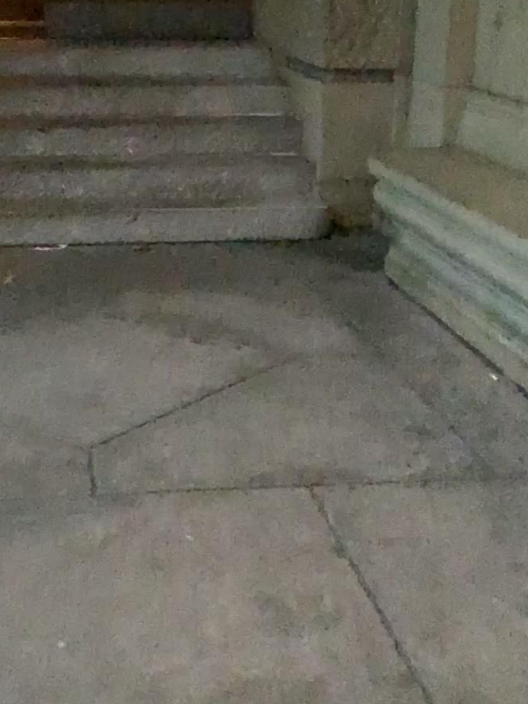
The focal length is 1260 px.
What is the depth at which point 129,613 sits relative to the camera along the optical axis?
2442 millimetres

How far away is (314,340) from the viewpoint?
4.18 m

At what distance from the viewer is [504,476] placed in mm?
3159

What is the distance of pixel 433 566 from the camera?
8.84ft

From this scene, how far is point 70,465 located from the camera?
3121 millimetres

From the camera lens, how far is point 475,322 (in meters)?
4.24

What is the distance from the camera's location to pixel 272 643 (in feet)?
7.77

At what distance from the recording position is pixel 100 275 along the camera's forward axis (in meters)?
4.89

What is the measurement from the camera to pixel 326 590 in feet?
8.44
